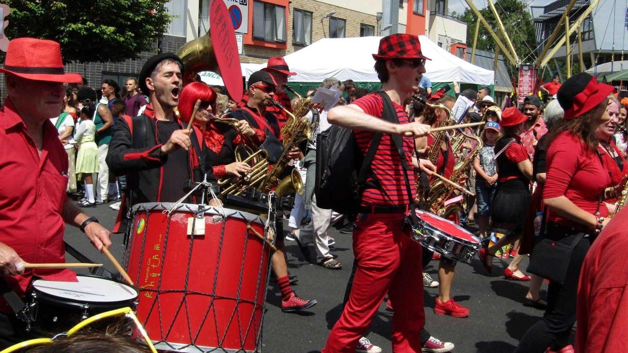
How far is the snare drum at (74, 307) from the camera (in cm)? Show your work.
Edges: (26, 308), (138, 295)
Physical size ~ 39.1 cm
Size in the image = sqrt((138 - 26)**2 + (308 - 295)**2) = 113 px
Focal length ~ 620 px
Distance = focal length * physical size / size in the image = 620 * 39.1 / 113 = 214.5 cm
